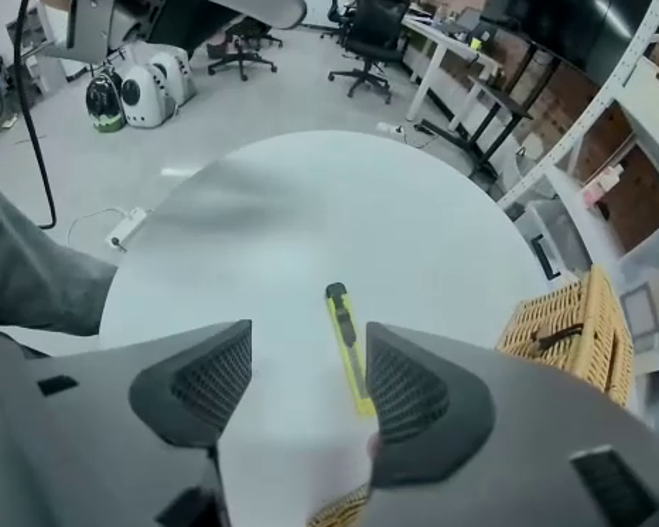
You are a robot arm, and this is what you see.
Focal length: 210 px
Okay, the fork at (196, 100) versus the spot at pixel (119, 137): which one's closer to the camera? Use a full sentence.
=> I'd need a view that shows the fork, and this one doesn't.
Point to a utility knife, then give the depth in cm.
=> (345, 341), 16 cm
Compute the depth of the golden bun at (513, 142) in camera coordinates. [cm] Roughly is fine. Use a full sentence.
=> I can't see the golden bun here.
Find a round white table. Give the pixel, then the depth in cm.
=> (280, 208), 20 cm
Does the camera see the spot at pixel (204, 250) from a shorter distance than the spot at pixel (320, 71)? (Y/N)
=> Y
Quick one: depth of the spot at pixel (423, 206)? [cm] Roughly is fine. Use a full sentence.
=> From the viewpoint of this photo, the spot at pixel (423, 206) is 24 cm away.
